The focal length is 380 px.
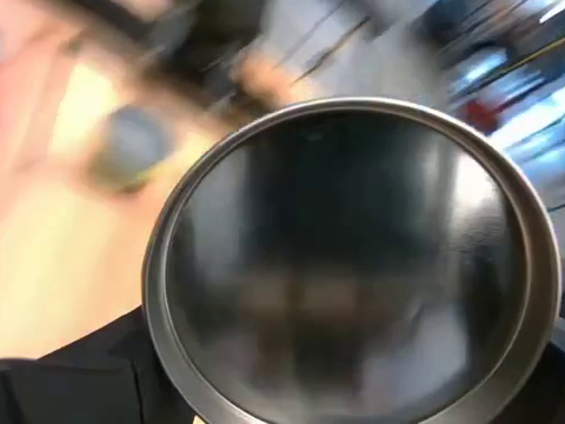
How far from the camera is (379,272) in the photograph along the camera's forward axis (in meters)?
0.072

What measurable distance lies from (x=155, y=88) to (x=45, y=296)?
30.4 centimetres

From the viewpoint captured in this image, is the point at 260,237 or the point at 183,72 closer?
the point at 260,237

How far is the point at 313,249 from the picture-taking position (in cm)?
7.3

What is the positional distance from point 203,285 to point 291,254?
0.058 feet

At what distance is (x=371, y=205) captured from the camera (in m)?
0.071

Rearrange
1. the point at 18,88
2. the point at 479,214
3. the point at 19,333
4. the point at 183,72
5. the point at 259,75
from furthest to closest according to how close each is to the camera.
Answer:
the point at 259,75 → the point at 183,72 → the point at 18,88 → the point at 19,333 → the point at 479,214

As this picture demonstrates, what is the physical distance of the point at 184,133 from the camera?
494mm

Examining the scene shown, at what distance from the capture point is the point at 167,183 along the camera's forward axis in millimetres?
443

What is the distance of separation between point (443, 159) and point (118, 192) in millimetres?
358

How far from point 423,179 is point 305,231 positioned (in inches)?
0.93

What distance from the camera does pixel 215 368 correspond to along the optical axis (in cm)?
7.3

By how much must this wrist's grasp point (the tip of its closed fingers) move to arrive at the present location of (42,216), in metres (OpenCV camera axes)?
(-0.220, -0.016, 0.224)

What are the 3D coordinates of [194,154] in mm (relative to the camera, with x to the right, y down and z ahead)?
(-111, -72, 489)

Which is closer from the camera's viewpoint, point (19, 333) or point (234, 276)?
point (234, 276)

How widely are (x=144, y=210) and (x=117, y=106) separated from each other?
0.140m

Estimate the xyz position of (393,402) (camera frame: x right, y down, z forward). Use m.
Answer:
(0.021, 0.036, 0.070)

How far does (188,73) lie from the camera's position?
534 millimetres

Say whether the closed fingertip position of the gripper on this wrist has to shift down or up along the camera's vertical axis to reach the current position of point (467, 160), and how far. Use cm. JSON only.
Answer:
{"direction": "up", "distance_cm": 2.9}

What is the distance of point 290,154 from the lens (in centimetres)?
6.9

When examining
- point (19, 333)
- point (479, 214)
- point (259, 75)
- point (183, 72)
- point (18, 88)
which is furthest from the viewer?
point (259, 75)

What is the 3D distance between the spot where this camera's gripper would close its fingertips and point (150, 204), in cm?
34.1

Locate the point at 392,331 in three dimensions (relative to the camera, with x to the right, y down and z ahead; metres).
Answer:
(0.021, 0.023, 0.072)

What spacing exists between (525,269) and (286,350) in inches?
1.82

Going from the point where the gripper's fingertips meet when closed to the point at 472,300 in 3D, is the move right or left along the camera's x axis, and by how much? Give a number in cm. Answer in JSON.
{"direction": "right", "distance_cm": 2.2}

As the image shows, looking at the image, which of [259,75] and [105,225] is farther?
[259,75]

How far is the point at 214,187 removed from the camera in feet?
0.234
